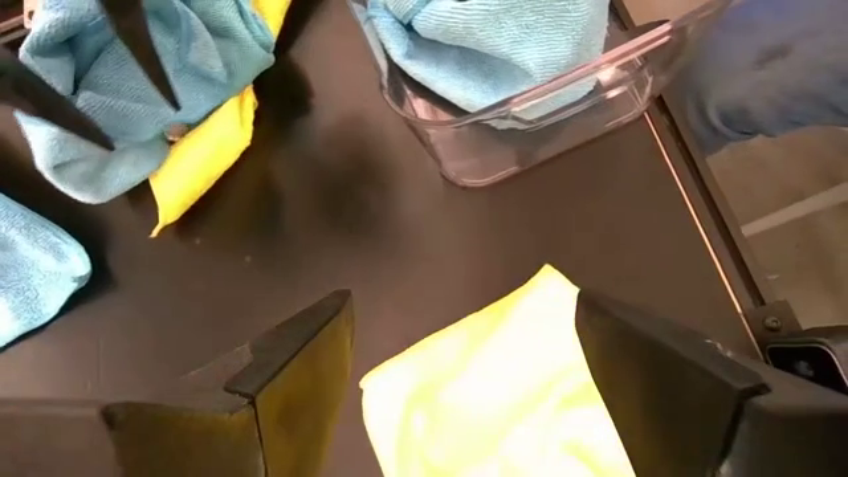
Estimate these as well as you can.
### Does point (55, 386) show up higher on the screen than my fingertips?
no

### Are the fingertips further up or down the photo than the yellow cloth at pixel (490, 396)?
up

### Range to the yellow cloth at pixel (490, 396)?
9.2 inches

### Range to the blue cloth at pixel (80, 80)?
9.3 inches

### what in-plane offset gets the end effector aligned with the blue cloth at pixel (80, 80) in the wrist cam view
left by 8.0 inches; up by 2.4 inches

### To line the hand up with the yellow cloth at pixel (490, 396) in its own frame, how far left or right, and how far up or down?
right by 0.9 inches; down by 4.0 inches

